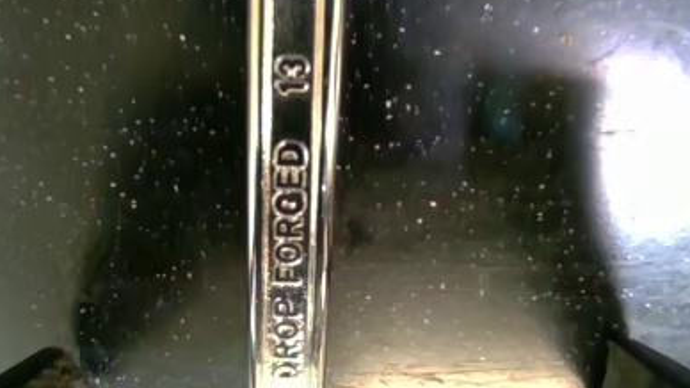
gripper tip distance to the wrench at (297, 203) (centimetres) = 3.2
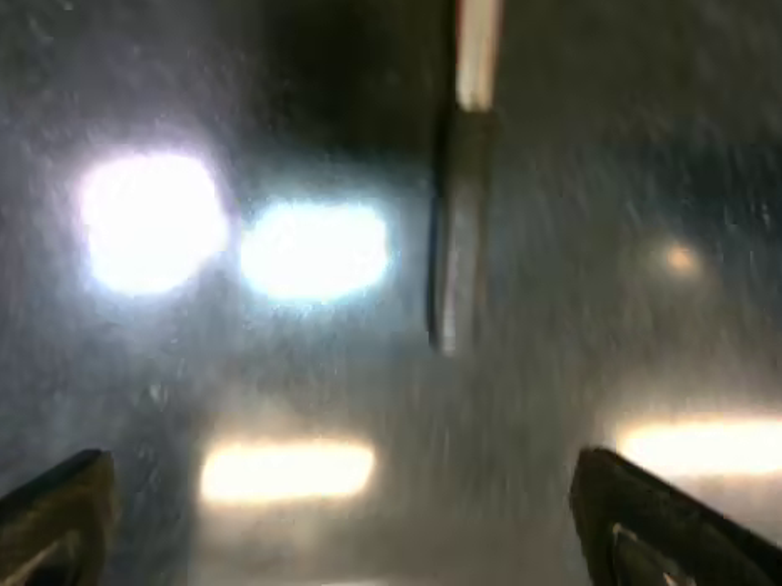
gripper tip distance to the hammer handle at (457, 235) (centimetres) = 11.0
